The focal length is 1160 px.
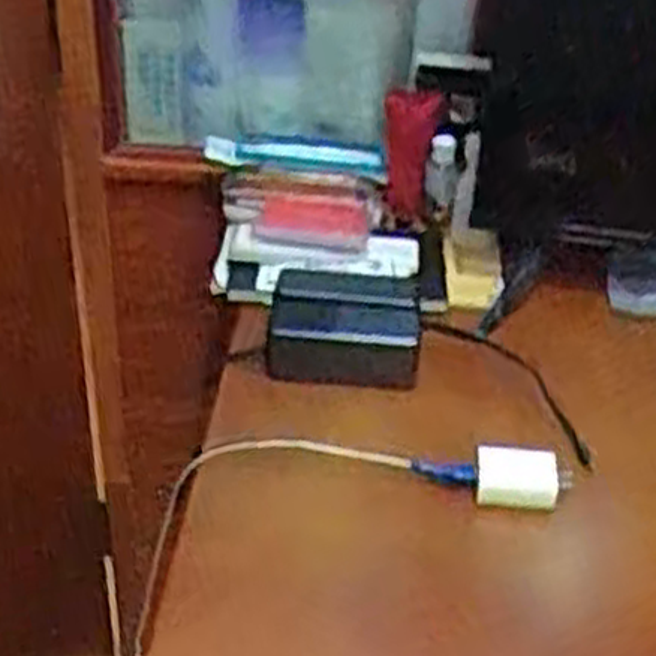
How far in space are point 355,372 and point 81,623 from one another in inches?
28.76

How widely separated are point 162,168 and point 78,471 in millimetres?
399

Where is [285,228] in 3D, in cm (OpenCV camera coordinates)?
(-4.0, -9.3, 112.4)

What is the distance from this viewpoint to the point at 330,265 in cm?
105.7

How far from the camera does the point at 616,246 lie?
1.09 metres

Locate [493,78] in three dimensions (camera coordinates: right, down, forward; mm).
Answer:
(149, -221, 1080)

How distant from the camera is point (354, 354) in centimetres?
96.9

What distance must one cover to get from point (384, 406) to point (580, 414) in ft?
0.62

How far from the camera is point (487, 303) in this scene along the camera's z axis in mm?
1043

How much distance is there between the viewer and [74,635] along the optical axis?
4.848 ft

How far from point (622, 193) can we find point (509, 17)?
0.19 m

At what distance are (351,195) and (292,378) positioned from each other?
0.794 feet

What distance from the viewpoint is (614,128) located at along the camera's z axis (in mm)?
1081

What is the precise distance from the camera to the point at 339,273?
3.424 feet

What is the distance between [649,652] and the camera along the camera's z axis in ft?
3.46

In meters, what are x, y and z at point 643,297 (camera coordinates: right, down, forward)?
(0.288, -0.027, 1.070)

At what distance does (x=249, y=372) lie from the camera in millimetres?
971

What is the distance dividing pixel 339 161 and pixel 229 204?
0.12 meters
